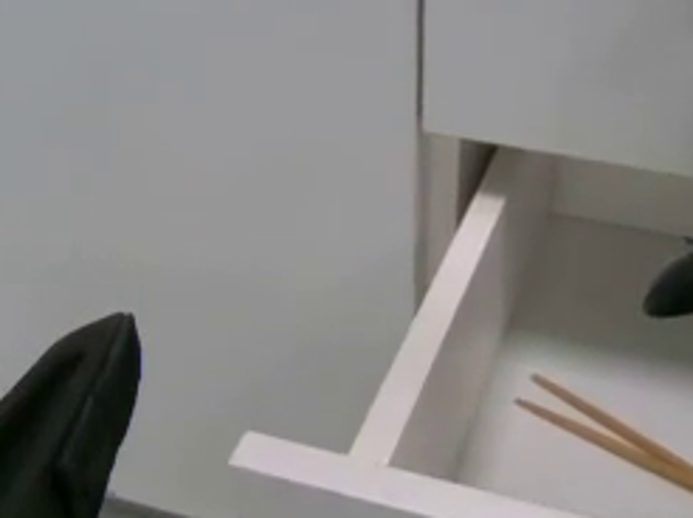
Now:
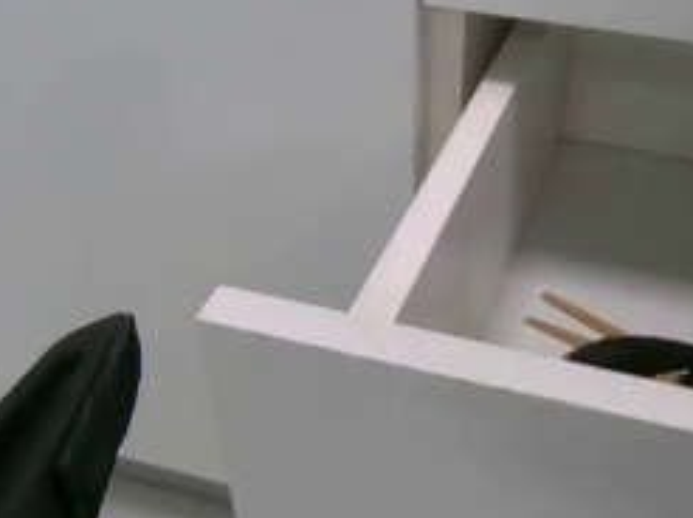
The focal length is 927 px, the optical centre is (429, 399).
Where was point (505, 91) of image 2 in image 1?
[497, 205]
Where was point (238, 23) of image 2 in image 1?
[253, 140]
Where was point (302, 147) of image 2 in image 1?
[311, 245]
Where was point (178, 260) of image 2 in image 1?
[195, 336]
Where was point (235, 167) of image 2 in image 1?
[248, 259]
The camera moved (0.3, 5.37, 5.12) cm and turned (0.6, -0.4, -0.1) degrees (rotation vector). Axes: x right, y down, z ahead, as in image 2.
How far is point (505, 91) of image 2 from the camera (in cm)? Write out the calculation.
Same point in image 1: (497, 205)
Lens distortion: small
Corrected for the turn = (497, 205) rotated by (-0.6, 0.4, 0.1) degrees = (504, 215)
Parallax in y = 215 − 91 = 124 px
Pixels from centre = 215 − 399 = -184 px
Depth = (focal length × move down − pixels from centre × move ahead) / parallax = (927 × 5.37 − (-184) × 5.12) / 124 = (4977.99 − (-942.08)) / 124 = 5920.07 / 124 = 47.7 cm
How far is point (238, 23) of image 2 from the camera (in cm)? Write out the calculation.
Same point in image 1: (253, 140)
Lens distortion: small
Corrected for the turn = (253, 140) rotated by (-0.6, 0.4, 0.1) degrees = (261, 150)
Parallax in y = 150 − 23 = 127 px
Pixels from centre = 150 − 399 = -249 px
Depth = (focal length × move down − pixels from centre × move ahead) / parallax = (927 × 5.37 − (-249) × 5.12) / 127 = (4977.99 − (-1274.88)) / 127 = 6252.87 / 127 = 49.2 cm
